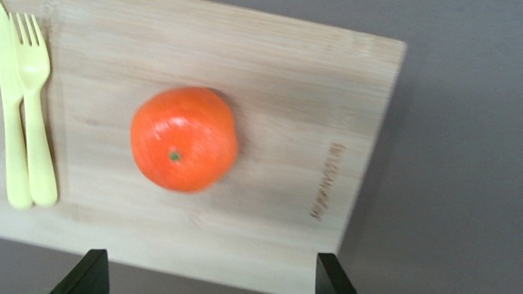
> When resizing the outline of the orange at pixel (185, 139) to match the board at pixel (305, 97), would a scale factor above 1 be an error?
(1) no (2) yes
1
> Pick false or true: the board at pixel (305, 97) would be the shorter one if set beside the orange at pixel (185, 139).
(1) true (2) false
2
